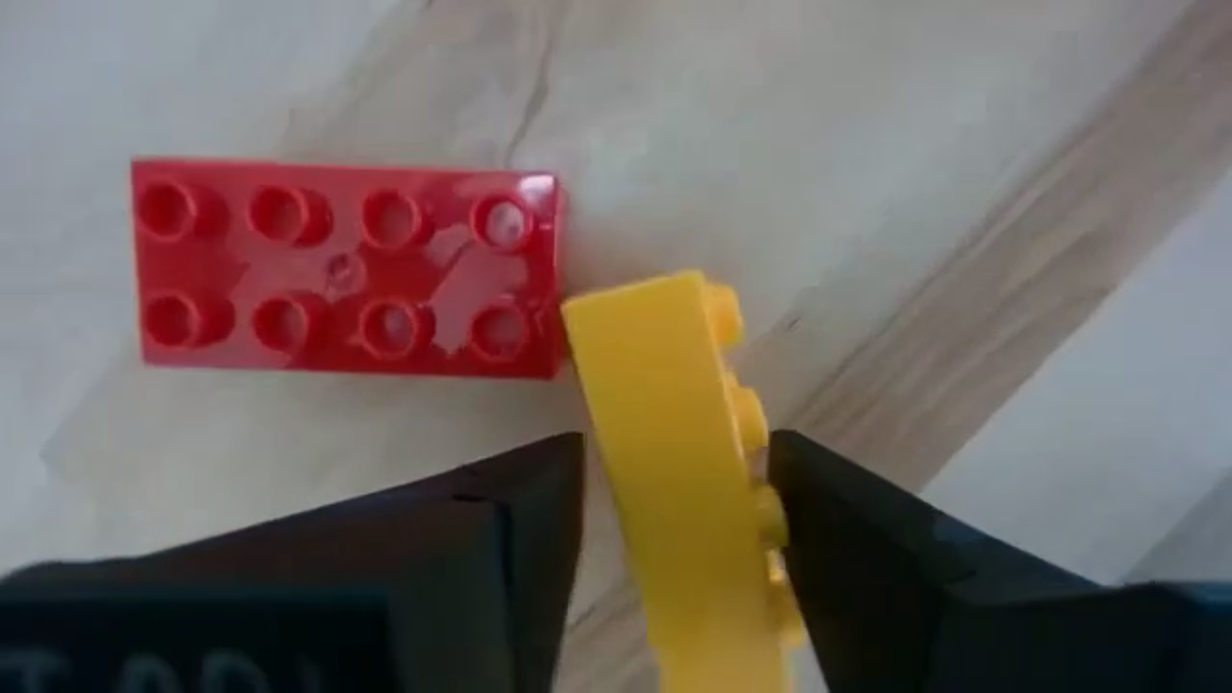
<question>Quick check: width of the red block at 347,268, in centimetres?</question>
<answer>3.0 centimetres</answer>
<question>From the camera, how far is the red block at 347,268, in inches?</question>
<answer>3.6 inches</answer>
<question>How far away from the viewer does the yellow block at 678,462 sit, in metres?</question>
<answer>0.086 metres</answer>
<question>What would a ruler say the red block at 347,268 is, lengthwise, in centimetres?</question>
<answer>6.2 centimetres</answer>
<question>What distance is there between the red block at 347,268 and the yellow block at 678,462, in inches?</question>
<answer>2.2 inches</answer>
